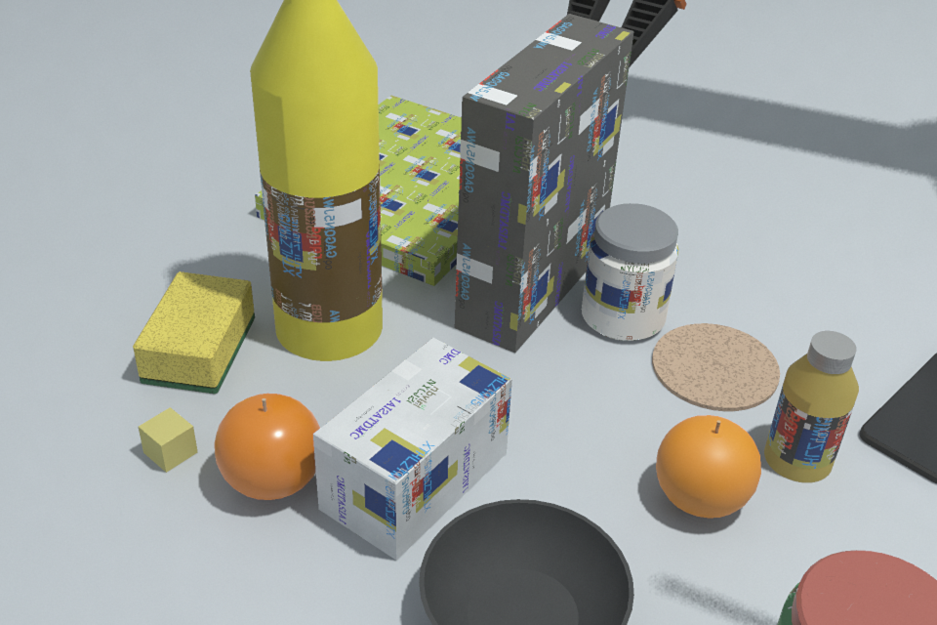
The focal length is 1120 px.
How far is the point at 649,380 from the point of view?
35.00 inches

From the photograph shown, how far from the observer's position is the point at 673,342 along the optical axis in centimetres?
92.0

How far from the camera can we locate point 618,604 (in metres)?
0.692

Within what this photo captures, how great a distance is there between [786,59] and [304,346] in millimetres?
752

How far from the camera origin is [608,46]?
862mm

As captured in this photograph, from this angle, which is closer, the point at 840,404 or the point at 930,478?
the point at 840,404

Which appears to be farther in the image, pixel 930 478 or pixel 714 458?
pixel 930 478

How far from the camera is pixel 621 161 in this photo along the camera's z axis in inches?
45.02

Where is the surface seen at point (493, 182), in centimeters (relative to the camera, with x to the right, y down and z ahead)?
(1.8, -9.5, 82.2)

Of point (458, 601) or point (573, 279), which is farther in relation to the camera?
point (573, 279)

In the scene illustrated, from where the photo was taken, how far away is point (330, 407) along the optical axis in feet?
2.800

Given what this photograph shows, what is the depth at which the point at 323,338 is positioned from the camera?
34.60 inches

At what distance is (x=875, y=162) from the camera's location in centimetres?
115.9

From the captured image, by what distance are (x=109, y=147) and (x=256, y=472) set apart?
52.5cm

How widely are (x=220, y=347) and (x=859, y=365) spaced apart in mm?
509

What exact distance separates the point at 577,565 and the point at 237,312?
0.338 m

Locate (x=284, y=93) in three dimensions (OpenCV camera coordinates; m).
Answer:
(-0.123, -0.146, 0.748)
